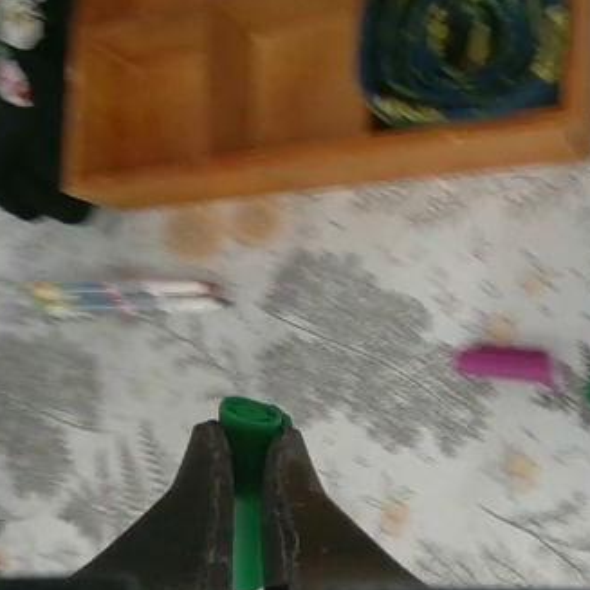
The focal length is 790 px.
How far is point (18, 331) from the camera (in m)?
0.502
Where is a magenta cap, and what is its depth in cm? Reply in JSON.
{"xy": [491, 361], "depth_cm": 33.8}
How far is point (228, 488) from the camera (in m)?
0.110
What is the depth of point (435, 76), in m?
0.327
